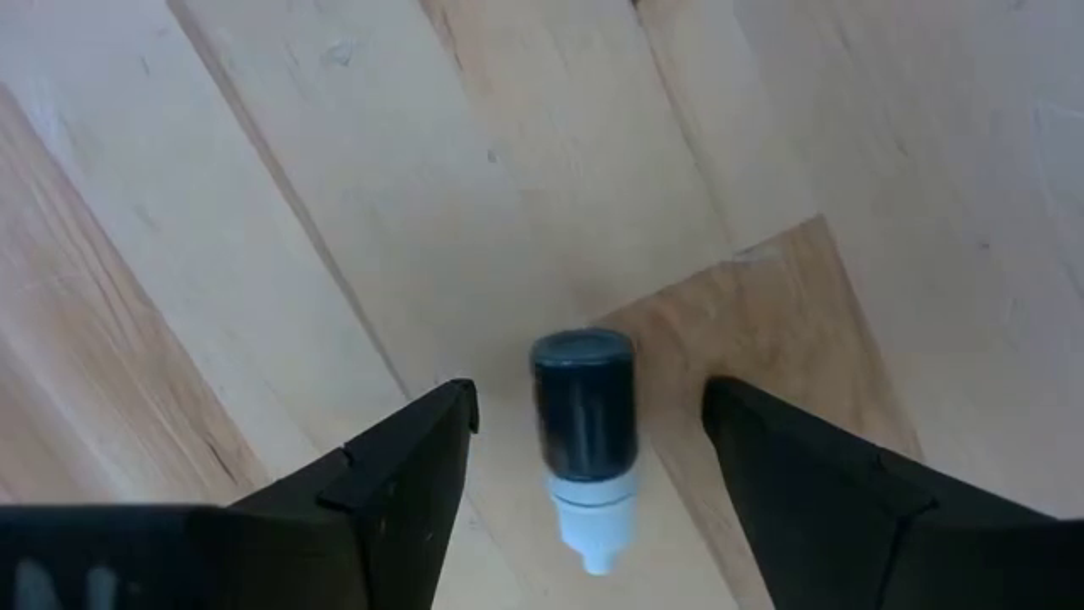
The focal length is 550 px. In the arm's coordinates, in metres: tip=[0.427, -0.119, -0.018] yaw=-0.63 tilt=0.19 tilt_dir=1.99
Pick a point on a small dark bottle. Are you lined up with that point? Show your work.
Small dark bottle: pixel (583, 422)
Spot straight below the gripper: (596, 405)
Offset right in the picture ≈ -0.001 m
Offset up in the picture ≈ 0.006 m (as if seen from straight overhead; perspective puts the point's pixel below the landing spot)
Picture right, in the arm's axes = (cos(yaw), sin(yaw)) = (cos(-0.63), sin(-0.63)) = (0.808, -0.589)
Picture up, in the arm's axes = (-sin(yaw), cos(yaw)) = (0.589, 0.808)
Move = offset right · picture right + offset up · picture up = -0.001 · (0.808, -0.589) + 0.006 · (0.589, 0.808) = (0.003, 0.005) m
Goal = tip + move = (0.427, -0.119) + (0.003, 0.005) = (0.430, -0.114) m
Length of the move = √(0.003² + 0.005²) = 0.006 m
Lined up (within 0.02 m)? 0.006 < 0.02, so yes
